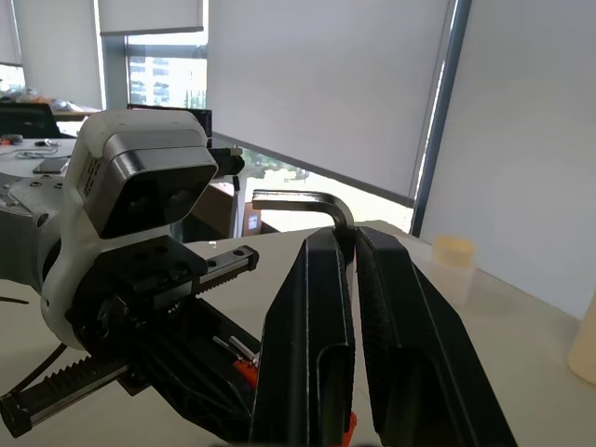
What is the direct line distance between the loose hex key at <298, 197> and the spot at pixel <384, 253>, in millimeters? Approximately 32 millimeters
Depth of the spot at pixel <131, 234> from the viewer, in millimeters? Approximately 150 millimeters
Determine whether the loose hex key at <298, 197> is positioned farther from the camera than the spot at pixel <448, 120>. Reply YES or NO. NO
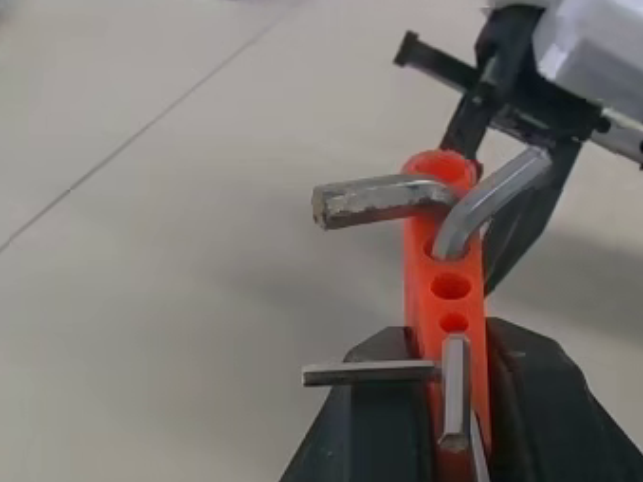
What is the direct line distance between the red hex key holder at <444, 302> and the spot at pixel <571, 414>, in millimeters? Approximately 19 millimeters
Depth of the red hex key holder at <444, 302> from the viewer, in millimeters? Approximately 82 millimeters
Determine whether the spot at pixel <537, 359> is positioned farther from the camera than the spot at pixel <296, 37>. Reply YES or NO. NO
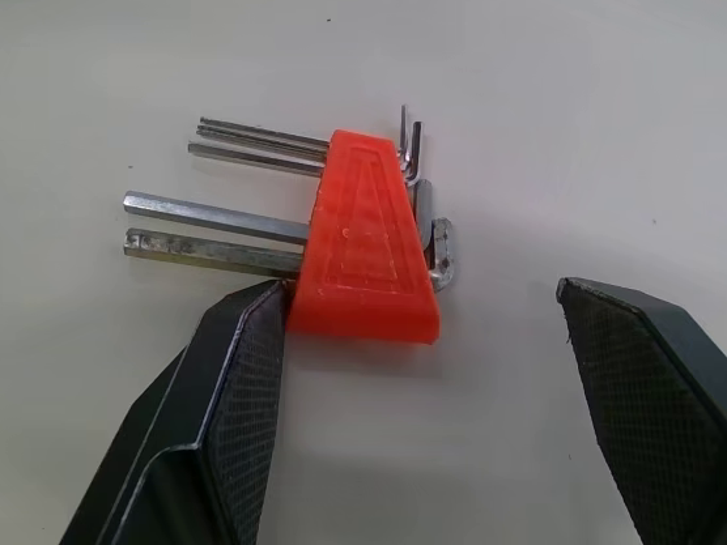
What is the direct line distance between the holder at <366, 239> and the spot at pixel <377, 297>, in millimeters? Approximately 11 millimeters
Depth of the spot at pixel <173, 251> from the viewer, in millimeters? Approximately 103 millimeters
Determine whether the spot at pixel <33, 478> is positioned farther from the camera than the spot at pixel <217, 120>. Reply YES or NO. NO
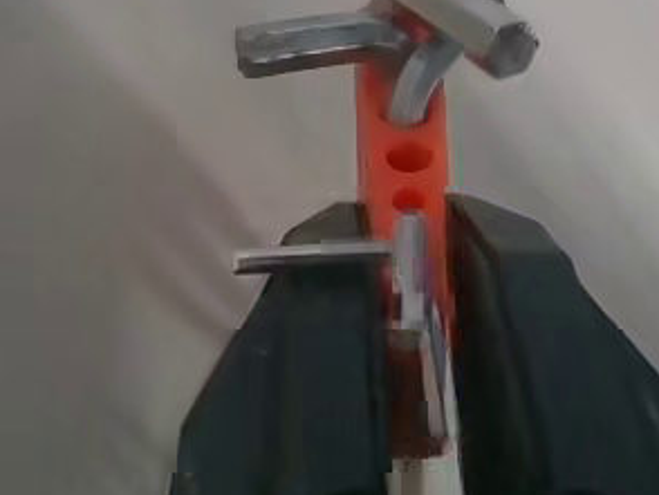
What is the direct line distance between the hex key holder at <406, 164> and the spot at pixel <606, 222>, in millimeters? Approximately 177 millimeters
Depth of the hex key holder at <406, 164> from the viewer, in millimeters? Approximately 99 millimeters
Determine whether the spot at pixel <104, 251> is positioned farther from the camera than the spot at pixel <285, 267>. Reply YES or NO. YES
